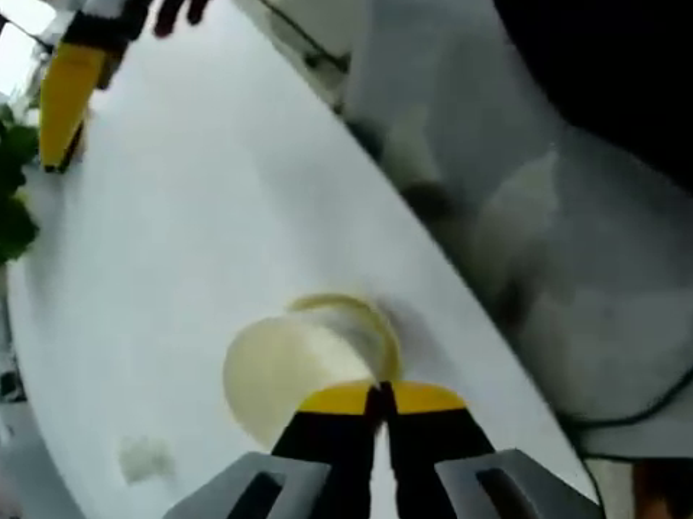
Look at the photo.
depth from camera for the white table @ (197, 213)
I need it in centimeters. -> approx. 31.4 centimeters
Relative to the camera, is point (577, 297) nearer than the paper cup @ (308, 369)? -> no
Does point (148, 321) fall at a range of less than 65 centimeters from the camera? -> yes
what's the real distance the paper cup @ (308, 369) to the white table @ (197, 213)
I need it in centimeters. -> approx. 27.4 centimeters
